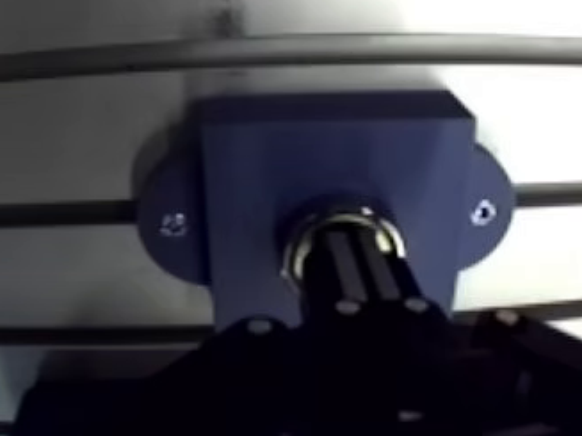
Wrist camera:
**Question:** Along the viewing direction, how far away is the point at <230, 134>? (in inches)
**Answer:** 7.0

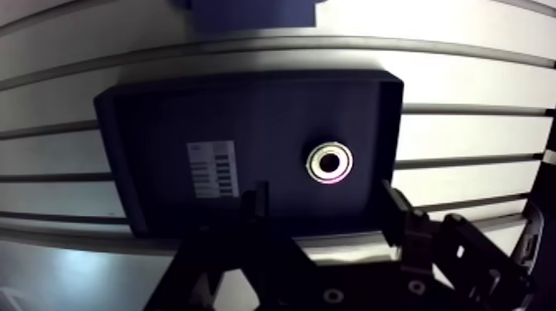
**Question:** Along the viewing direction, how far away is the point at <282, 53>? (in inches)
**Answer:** 8.3

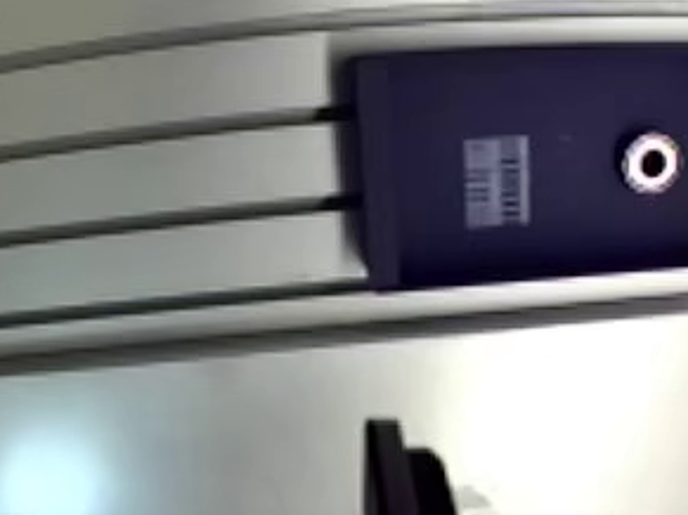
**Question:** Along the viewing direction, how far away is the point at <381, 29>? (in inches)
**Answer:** 18.5

